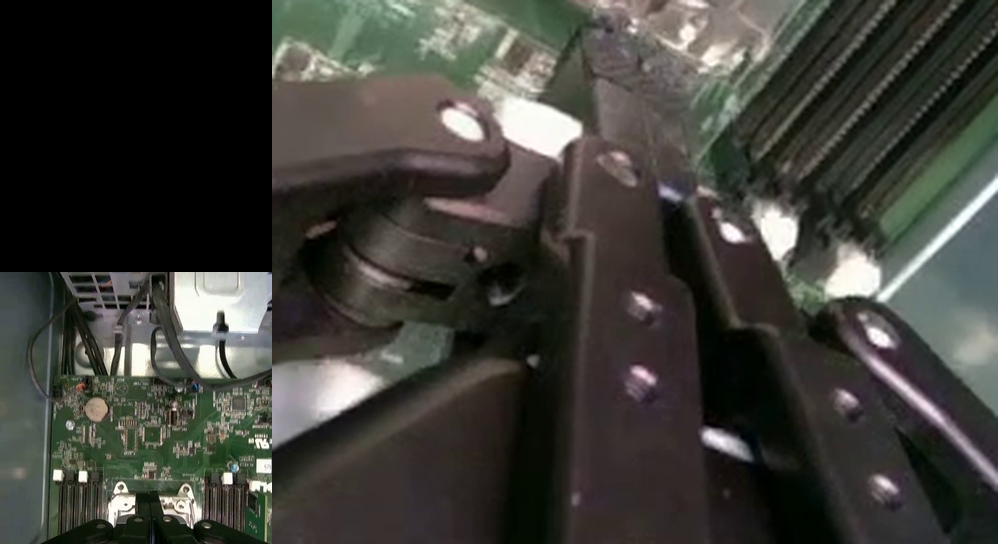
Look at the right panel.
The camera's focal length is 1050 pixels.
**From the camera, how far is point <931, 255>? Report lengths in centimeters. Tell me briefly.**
I'd say 21.5 cm.

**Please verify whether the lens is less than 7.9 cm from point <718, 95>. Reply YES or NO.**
NO.

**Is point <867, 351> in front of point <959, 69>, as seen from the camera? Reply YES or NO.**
YES.

